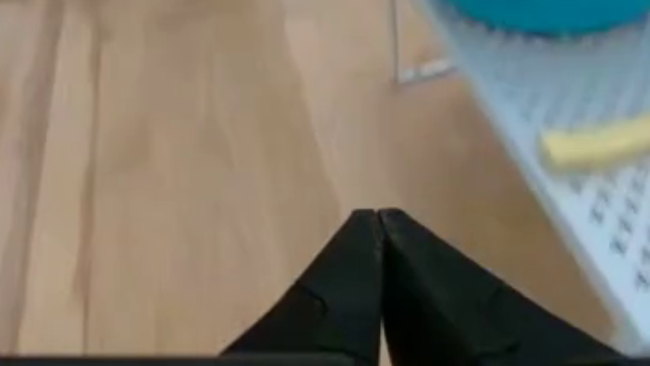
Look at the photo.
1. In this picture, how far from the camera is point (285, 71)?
551 mm
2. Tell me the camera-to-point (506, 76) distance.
315 mm
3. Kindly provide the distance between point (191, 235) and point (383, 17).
288 mm
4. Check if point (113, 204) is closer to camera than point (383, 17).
yes
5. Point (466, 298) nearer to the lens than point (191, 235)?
yes
